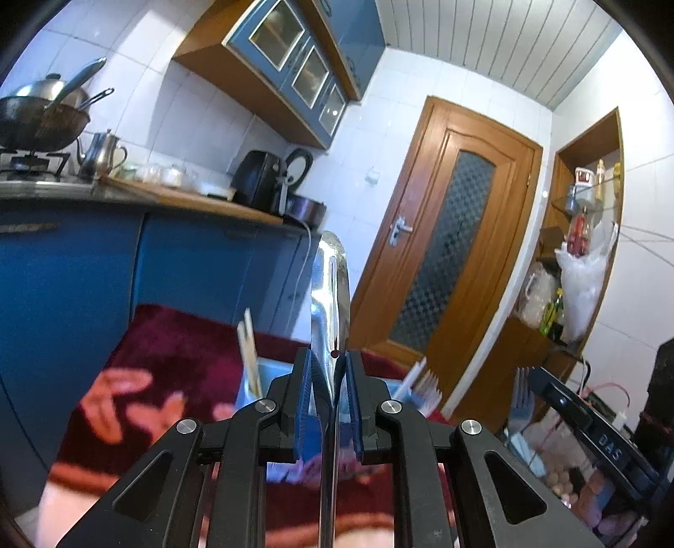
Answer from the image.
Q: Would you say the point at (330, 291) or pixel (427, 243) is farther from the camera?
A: Pixel (427, 243).
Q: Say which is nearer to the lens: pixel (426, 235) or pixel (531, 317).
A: Pixel (531, 317).
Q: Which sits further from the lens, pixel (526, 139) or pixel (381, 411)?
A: Pixel (526, 139).
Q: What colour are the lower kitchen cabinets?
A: The lower cabinets are blue.
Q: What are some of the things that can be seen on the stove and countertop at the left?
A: There is a dark pan, a metal jug with a spout, a wooden board and a black appliance.
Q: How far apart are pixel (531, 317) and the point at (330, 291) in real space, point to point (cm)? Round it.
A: 137 cm.
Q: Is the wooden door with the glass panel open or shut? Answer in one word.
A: Shut
